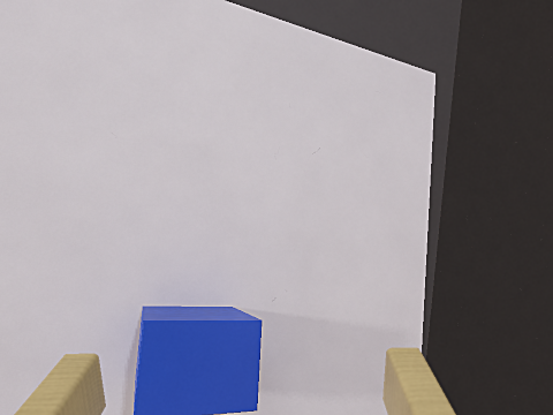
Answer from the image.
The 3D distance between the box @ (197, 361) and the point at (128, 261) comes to 106 millimeters.
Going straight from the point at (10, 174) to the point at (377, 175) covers 284 millimeters.
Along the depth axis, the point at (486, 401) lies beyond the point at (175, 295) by 976 millimeters.
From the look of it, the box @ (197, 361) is 216 millimeters from the camera.
